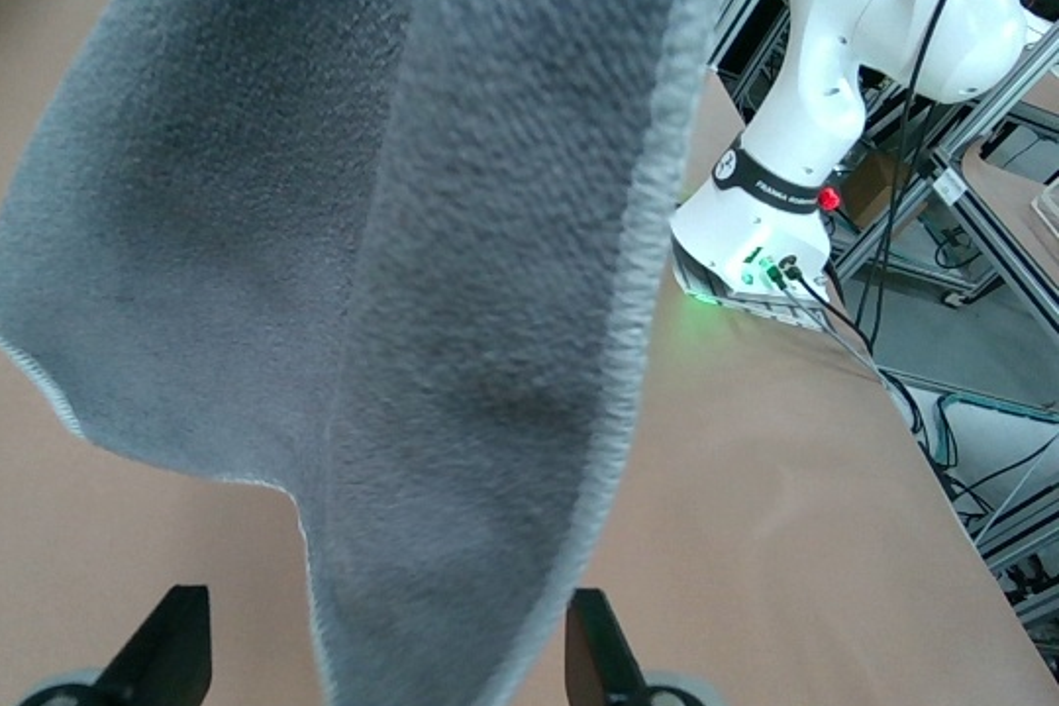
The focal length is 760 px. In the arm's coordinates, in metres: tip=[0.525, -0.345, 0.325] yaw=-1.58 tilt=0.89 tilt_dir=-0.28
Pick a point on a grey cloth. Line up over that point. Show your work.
Grey cloth: at (393, 242)
Spot straight below the gripper: (389, 615)
Error right in the picture: about -0.023 m
Error up in the picture: about 0.018 m
Picture right, in the arm's axes = (cos(yaw), sin(yaw)) = (cos(-1.58), sin(-1.58)) = (-0.009, -1.000)
Picture up, in the arm's axes = (-sin(yaw), cos(yaw)) = (1.000, -0.009)
Move = error right * picture right + error up * picture up = -0.023 * (-0.009, -1.000) + 0.018 * (1.000, -0.009) = (0.018, 0.023) m
Goal = tip + move = (0.525, -0.345) + (0.018, 0.023) = (0.543, -0.322) m
Distance to move = sqrt(0.018^2 + 0.023^2) = 0.029 m
Lined up before the move (within 0.02 m)? 0.029 >= 0.02, so no
